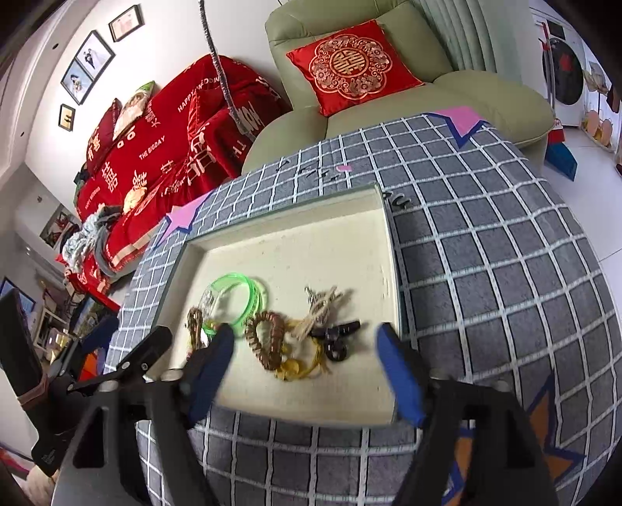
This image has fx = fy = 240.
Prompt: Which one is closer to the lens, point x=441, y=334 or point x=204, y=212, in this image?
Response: point x=441, y=334

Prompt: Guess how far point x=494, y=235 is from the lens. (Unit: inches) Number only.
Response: 6.7

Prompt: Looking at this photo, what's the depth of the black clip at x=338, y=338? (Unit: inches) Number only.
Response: 6.9

